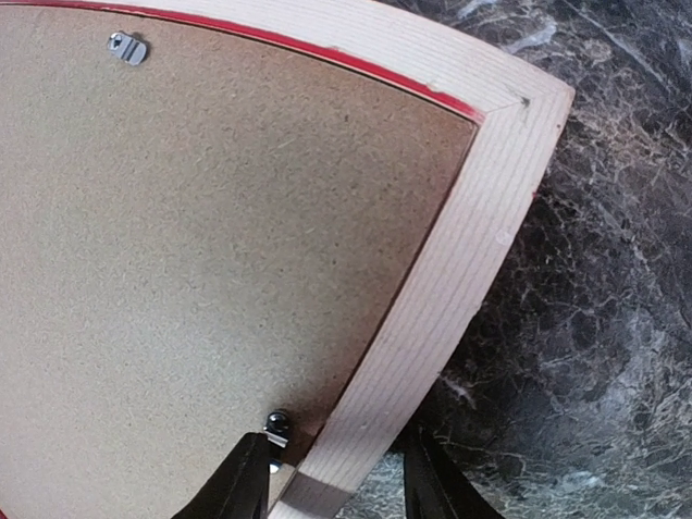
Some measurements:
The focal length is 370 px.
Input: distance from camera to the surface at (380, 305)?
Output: 90 mm
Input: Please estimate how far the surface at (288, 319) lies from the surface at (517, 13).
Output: 105 mm
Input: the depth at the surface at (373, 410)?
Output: 86 mm
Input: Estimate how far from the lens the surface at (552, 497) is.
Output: 92 mm
